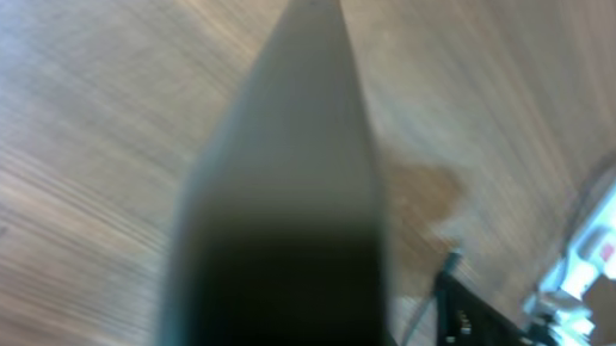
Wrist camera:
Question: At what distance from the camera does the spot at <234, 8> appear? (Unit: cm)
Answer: Around 21.9 centimeters.

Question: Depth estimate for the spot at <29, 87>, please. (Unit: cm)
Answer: 20.7 centimeters, roughly.

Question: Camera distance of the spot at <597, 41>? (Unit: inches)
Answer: 12.4 inches or so.

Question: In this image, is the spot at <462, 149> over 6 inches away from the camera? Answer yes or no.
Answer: yes

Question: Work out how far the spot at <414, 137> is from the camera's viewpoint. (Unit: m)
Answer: About 0.301 meters.

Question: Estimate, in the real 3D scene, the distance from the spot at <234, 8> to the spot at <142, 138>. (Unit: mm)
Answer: Best guess: 95 millimeters.

